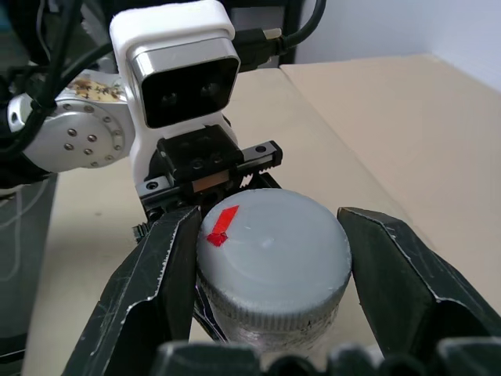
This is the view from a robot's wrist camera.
In reality, the grey ribbed lid at x=269, y=258 is 43mm wide.
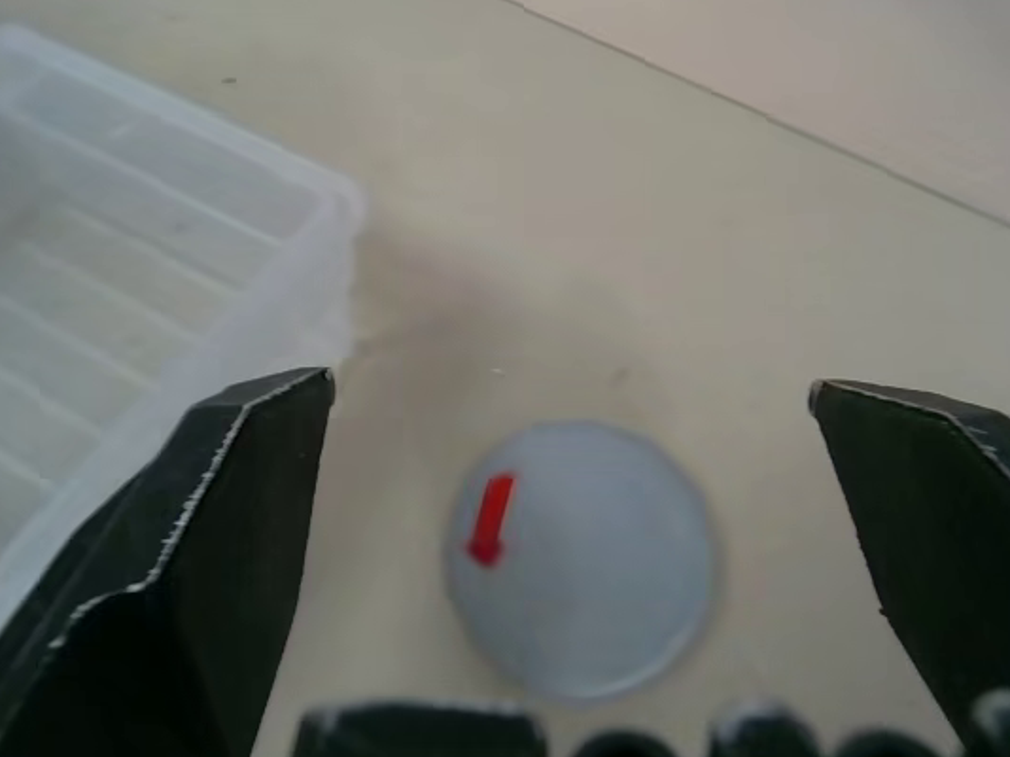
In reality, the lid at x=581, y=555 is 97mm wide.
